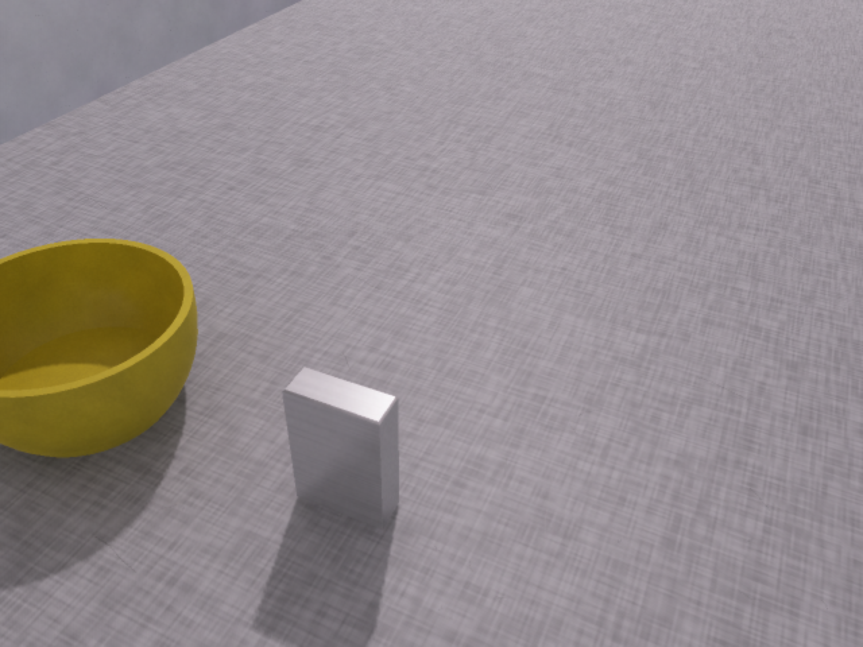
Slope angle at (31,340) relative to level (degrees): 60°
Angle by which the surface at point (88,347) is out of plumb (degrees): 90°
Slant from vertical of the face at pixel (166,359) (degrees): 3°
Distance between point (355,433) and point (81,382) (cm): 10.2cm
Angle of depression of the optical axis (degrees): 39°
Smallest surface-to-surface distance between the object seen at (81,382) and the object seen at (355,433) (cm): 6.0cm
